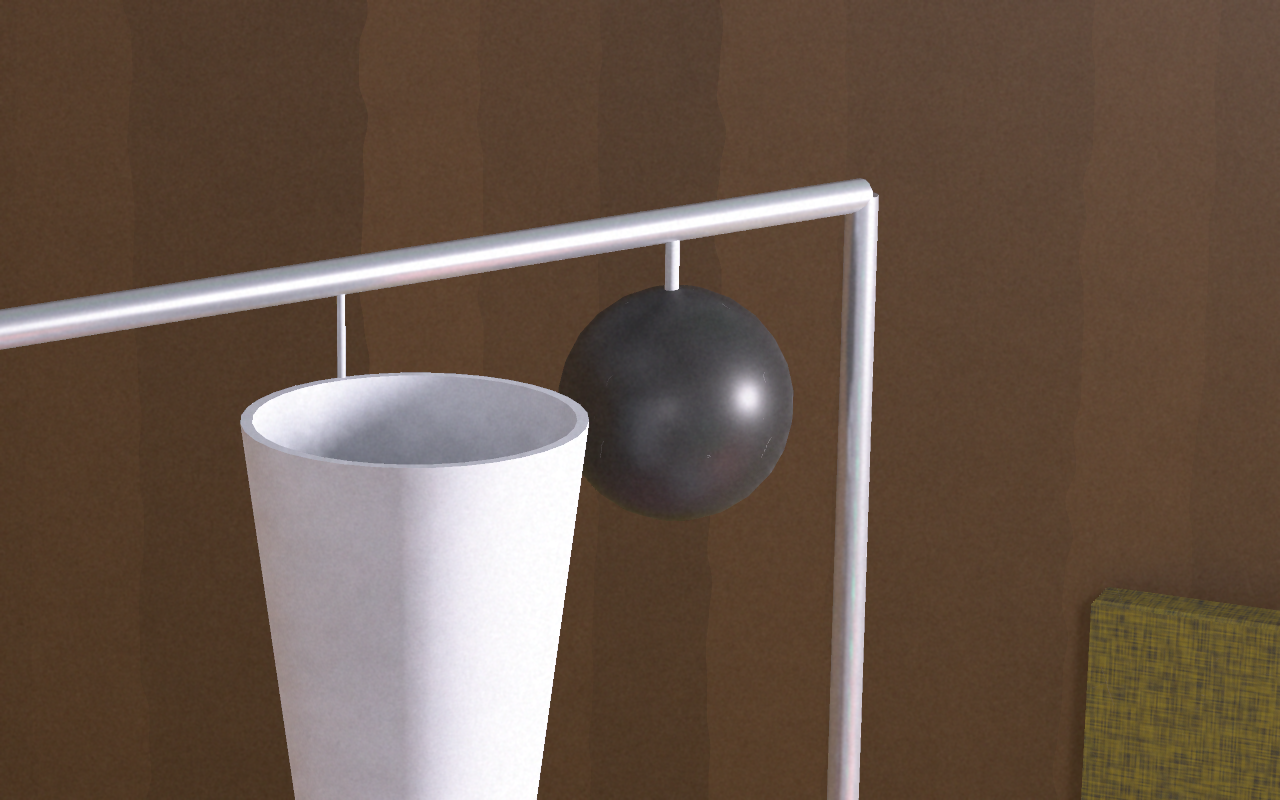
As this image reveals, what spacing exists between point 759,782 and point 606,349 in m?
2.722

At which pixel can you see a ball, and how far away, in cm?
(679, 402), 95.2 cm

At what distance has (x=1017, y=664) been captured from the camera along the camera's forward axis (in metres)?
3.575

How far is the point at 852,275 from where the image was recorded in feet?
3.329

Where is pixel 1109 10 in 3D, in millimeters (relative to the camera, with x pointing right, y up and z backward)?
(457, 379, -3385)

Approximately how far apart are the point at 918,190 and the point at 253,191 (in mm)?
679

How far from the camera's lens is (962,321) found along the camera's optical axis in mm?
3488

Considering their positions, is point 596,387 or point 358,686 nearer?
point 358,686

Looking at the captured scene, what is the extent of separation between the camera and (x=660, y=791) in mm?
3668

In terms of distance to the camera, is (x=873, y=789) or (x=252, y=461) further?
(x=873, y=789)

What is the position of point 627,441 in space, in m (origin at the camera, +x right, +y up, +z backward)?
(-0.003, -0.011, -0.957)

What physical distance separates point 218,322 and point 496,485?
109.75 inches

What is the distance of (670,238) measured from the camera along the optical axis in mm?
967

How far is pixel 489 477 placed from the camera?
2.759ft

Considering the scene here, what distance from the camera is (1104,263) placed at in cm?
345.2

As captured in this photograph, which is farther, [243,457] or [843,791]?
[243,457]

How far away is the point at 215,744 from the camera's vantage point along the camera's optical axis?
3726 millimetres

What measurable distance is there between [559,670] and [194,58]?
2.424 ft
